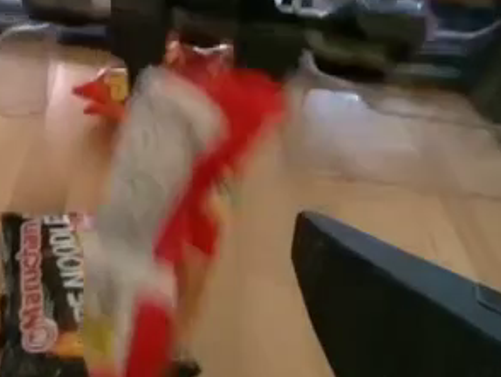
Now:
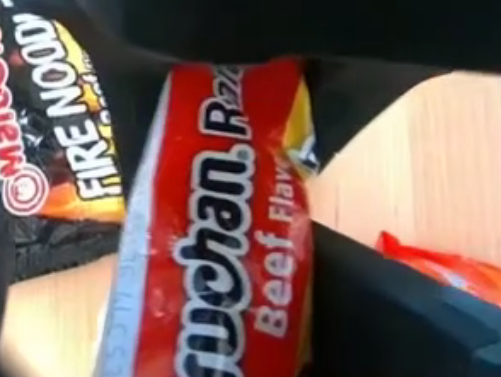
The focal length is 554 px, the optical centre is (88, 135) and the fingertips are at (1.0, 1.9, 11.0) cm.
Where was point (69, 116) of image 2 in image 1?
[77, 288]
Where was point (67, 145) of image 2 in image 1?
[74, 306]
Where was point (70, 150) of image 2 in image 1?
[76, 309]
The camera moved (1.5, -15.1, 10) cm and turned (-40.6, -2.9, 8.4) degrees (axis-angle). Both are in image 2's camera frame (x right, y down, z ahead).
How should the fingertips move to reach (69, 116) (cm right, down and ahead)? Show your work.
In image 1: (77, 288)
Lens distortion: small
Corrected for the turn = (77, 288) rotated by (40.6, 2.9, -8.4) degrees = (99, -126)
Disparity in y = -126 - 116 = -242 px
Pixels from centre = -126 - 135 = -261 px
Depth = (focal length × move down - pixels from centre × move ahead) / disparity = (554 × (-15.1) - (-261) × 10) / (-242) = (-8365.4 - (-2610)) / (-242) = -5755.4 / (-242) = 23.8 cm
Right of the camera = (x - centre x) × depth / focal length = (69 - 88) × 23.8 / 554 = -0.8 cm
Down from the camera = (y - centre y) × depth / focal length = (116 - 135) × 23.8 / 554 = -0.8 cm
Offset = (right, down, depth) - fingertips = (-0.8, -0.8, 23.8) - (1.0, 1.9, 11.0) = (-1.8, -2.7, 12.8) cm
Between the fingers? no
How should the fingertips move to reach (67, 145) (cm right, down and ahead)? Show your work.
In image 1: (74, 306)
Lens distortion: small
Corrected for the turn = (74, 306) rotated by (40.6, 2.9, -8.4) degrees = (99, -106)
Disparity in y = -106 - 145 = -251 px
Pixels from centre = -106 - 135 = -241 px
Depth = (focal length × move down - pixels from centre × move ahead) / disparity = (554 × (-15.1) - (-241) × 10) / (-251) = (-8365.4 - (-2410)) / (-251) = -5955.4 / (-251) = 23.7 cm
Right of the camera = (x - centre x) × depth / focal length = (67 - 88) × 23.7 / 554 = -0.9 cm
Down from the camera = (y - centre y) × depth / focal length = (145 - 135) × 23.7 / 554 = 0.4 cm
Offset = (right, down, depth) - fingertips = (-0.9, 0.4, 23.7) - (1.0, 1.9, 11.0) = (-1.9, -1.5, 12.7) cm
Between the fingers? no
